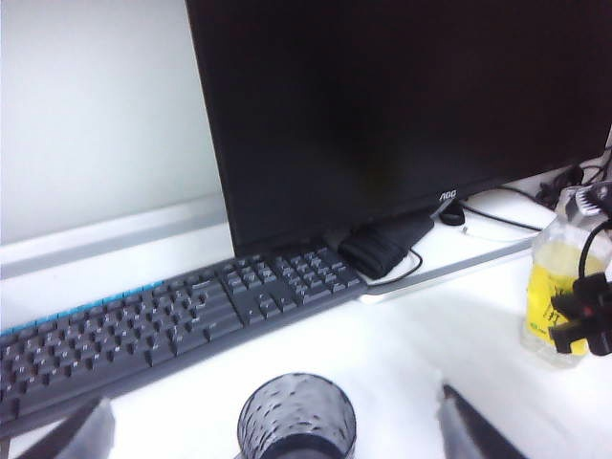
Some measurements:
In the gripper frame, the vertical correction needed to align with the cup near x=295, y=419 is 0.217m down.
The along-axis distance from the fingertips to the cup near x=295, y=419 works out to 0.163m.
